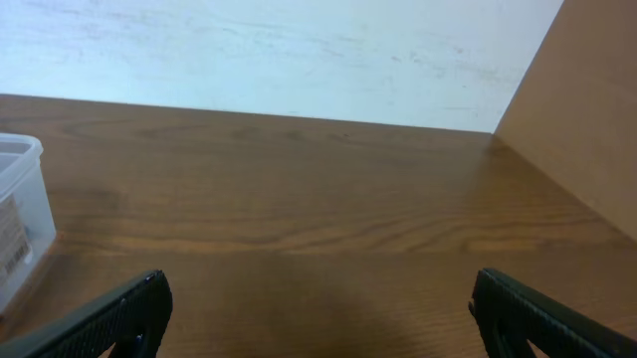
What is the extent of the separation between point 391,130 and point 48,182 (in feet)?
1.758

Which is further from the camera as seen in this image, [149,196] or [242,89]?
[242,89]

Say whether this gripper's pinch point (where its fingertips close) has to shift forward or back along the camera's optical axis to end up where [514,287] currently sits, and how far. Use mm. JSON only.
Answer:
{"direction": "back", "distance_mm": 17}

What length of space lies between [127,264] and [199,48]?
0.368m

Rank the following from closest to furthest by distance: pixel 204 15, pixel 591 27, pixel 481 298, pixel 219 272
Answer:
pixel 481 298
pixel 219 272
pixel 204 15
pixel 591 27

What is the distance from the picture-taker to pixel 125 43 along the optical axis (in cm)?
50.0

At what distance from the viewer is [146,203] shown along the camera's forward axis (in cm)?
35.8

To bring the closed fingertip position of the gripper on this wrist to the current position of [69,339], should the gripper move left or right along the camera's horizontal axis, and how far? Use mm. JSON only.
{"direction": "left", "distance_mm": 45}

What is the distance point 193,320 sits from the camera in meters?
0.256

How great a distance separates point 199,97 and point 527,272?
546 mm

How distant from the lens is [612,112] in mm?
493

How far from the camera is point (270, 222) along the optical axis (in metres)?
0.365

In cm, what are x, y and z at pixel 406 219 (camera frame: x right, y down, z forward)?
(11.5, 5.3, 40.8)

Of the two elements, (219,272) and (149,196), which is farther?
(149,196)

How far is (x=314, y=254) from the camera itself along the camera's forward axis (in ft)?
1.098

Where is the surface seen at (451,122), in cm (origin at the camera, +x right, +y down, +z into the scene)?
(28.6, -11.6, 67.9)

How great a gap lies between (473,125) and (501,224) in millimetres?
325

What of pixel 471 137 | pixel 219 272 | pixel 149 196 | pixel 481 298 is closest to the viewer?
pixel 481 298

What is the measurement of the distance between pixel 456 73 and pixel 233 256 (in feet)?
1.765

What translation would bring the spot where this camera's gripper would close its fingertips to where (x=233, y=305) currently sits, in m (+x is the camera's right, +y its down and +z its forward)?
(-0.069, 0.073, 0.177)

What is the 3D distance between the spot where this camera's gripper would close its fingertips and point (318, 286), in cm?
21.8

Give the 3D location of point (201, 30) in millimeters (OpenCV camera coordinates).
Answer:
(-179, -232, 504)

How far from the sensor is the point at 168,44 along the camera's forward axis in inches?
20.04

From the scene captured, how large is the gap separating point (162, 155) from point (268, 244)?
0.216 metres

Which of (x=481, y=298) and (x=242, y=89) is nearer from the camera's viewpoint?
(x=481, y=298)

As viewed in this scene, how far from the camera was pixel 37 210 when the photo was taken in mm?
261

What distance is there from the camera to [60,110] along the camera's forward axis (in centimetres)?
49.8
